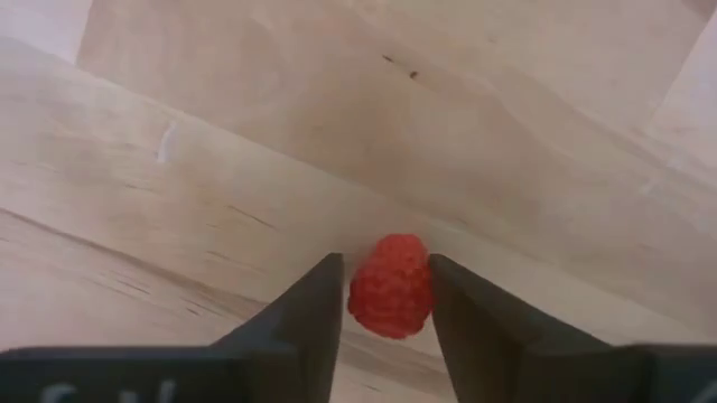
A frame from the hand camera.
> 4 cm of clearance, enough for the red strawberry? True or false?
True.
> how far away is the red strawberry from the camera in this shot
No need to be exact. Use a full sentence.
From the lens, the red strawberry is about 10 cm away.
